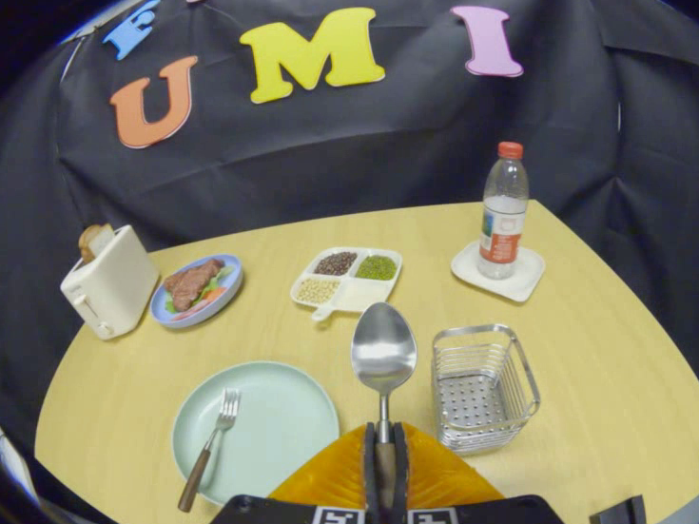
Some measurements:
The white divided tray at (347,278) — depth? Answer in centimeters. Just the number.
47.4
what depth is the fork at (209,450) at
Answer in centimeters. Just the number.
23.8
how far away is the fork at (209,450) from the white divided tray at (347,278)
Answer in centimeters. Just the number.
34.0
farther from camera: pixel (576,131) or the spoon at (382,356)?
pixel (576,131)
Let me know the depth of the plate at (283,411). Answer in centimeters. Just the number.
29.3
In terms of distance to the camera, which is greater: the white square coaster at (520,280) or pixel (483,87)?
pixel (483,87)
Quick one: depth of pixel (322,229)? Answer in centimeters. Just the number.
68.8
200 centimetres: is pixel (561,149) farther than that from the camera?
No.
